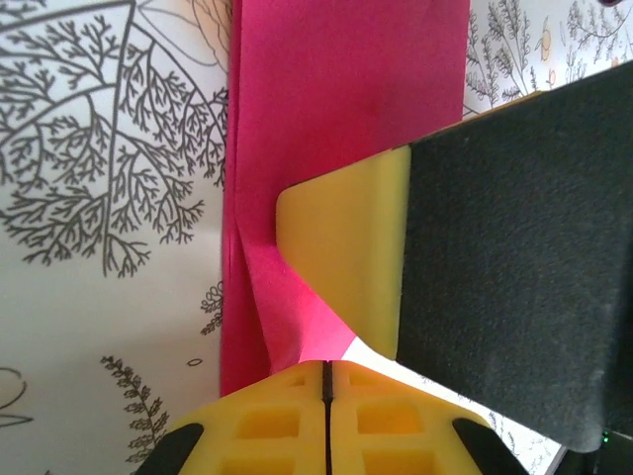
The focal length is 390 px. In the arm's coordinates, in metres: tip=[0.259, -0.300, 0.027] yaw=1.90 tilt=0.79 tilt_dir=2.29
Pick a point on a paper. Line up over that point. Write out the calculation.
Paper: at (335, 98)
Spot straight below the gripper: (297, 363)
Error right in the image ≈ 0.015 m
Error up in the image ≈ 0.068 m
Image right, in the arm's axes = (cos(yaw), sin(yaw)) = (cos(1.90), sin(1.90)) = (-0.323, 0.946)
Image up, in the arm's axes = (-sin(yaw), cos(yaw)) = (-0.946, -0.323)
Move = error right × image right + error up × image up = 0.015 × (-0.323, 0.946) + 0.068 × (-0.946, -0.323) = (-0.069, -0.008) m
Goal = tip + move = (0.259, -0.300) + (-0.069, -0.008) = (0.190, -0.308) m
Length of the move = √((-0.069)² + (-0.008)²) = 0.069 m
Already lined up (within 0.02 m)? 0.069 ≥ 0.02, so no
